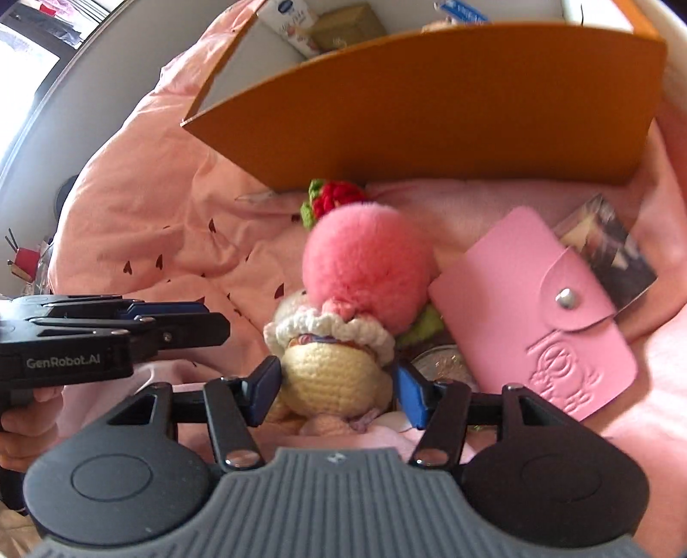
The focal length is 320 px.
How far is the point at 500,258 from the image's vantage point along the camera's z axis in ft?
0.459

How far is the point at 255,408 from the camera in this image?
3.76 inches

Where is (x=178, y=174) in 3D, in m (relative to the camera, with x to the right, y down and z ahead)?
(-0.173, -0.125, 0.305)

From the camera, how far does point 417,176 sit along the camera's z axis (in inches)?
8.17

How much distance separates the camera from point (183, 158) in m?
0.307

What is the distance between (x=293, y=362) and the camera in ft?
0.451

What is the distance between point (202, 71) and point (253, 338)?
0.358 metres

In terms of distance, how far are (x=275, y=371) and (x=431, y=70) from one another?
14.9 centimetres

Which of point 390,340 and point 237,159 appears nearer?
point 390,340

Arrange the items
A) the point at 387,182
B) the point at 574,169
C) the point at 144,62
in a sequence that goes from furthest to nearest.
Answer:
the point at 144,62, the point at 387,182, the point at 574,169

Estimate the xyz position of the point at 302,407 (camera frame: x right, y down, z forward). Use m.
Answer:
(-0.015, 0.050, 0.131)

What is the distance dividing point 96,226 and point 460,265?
0.327m

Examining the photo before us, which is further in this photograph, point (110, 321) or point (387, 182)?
point (387, 182)

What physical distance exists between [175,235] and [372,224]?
22.7 cm

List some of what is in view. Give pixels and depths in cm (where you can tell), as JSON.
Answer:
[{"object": "cream crocheted doll", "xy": [335, 378], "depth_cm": 13.0}, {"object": "red container", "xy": [27, 260]}, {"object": "fluffy pink pompom", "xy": [365, 266], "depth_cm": 15.6}, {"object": "grey wall", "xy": [107, 77], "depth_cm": 92.0}, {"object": "silvery round tin", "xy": [442, 363], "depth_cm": 17.3}, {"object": "pink snap wallet", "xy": [537, 318], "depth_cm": 12.5}]

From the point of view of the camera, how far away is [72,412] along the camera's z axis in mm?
168

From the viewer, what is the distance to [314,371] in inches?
5.19

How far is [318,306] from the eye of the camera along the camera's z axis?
163 mm
